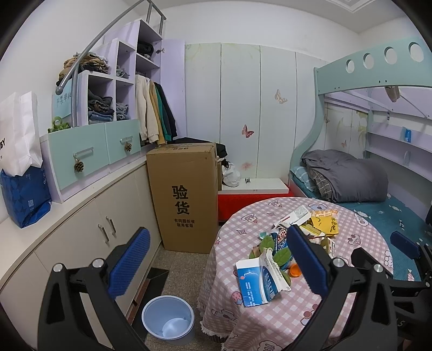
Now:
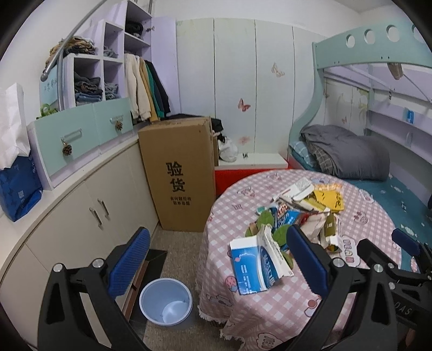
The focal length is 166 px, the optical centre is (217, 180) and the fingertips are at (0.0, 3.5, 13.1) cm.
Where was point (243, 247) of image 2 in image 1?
[248, 267]
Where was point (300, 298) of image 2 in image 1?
[296, 310]
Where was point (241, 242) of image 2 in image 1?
[246, 263]
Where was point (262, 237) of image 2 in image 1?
[264, 259]
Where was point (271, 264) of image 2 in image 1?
[272, 281]
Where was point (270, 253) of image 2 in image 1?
[271, 271]
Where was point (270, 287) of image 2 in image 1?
[270, 300]
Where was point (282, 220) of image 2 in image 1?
[281, 244]
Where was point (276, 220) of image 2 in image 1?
[276, 244]
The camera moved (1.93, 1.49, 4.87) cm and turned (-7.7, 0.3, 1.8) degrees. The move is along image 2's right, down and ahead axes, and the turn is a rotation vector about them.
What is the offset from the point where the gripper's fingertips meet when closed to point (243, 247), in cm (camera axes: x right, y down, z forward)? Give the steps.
In image 1: (248, 267)
Lens distortion: too large to triangulate
Depth by eye ≈ 29.0 cm
Right of the camera ≈ 4.9 cm
Down from the camera ≈ 12.6 cm
From the fingertips = (right, down, depth) - fingertips = (4.9, 12.6, 29.0) - (0.0, 3.5, 13.1) = (4.9, 9.1, 15.9) cm
If I closed now, would that point be between the fingertips? no
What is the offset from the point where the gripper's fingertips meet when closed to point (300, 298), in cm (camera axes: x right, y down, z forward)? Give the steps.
In image 1: (296, 310)
Lens distortion: too large to triangulate
Depth by eye ≈ 19.5 cm
Right of the camera ≈ 13.5 cm
Down from the camera ≈ 19.3 cm
From the fingertips = (right, down, depth) - fingertips = (13.5, 19.3, 19.5) - (0.0, 3.5, 13.1) = (13.5, 15.8, 6.4) cm
If I closed now, would that point be between the fingertips? no
